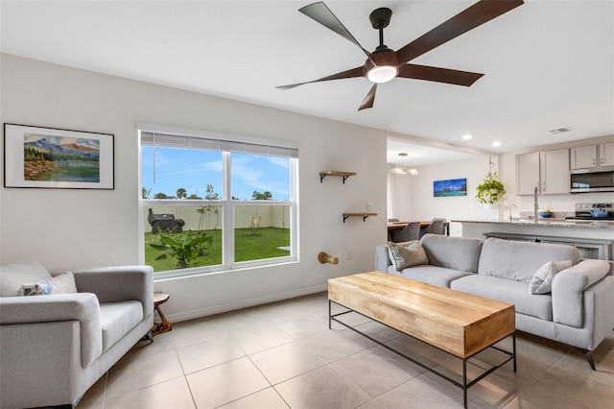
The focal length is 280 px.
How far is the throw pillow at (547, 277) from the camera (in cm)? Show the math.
Edges: (529, 292), (571, 261)
Physical size ≈ 42.7 cm
Apparent size = √((571 − 529)² + (292 − 261)²) = 52 px
Depth = focal length × physical size ÷ apparent size = 280 × 42.7 ÷ 52 = 229.9 cm
